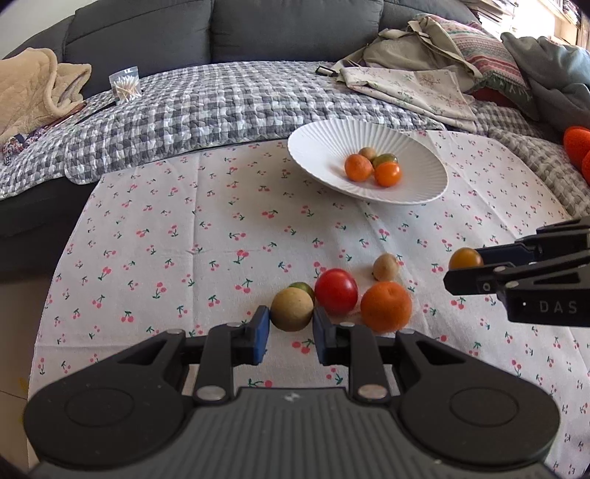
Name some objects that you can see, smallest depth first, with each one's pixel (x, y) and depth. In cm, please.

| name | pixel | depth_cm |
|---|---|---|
| red tomato | [335, 290] | 21.6 |
| green olive | [381, 158] | 34.8 |
| white fluted plate | [322, 148] | 37.1 |
| gray checkered blanket | [179, 111] | 40.7 |

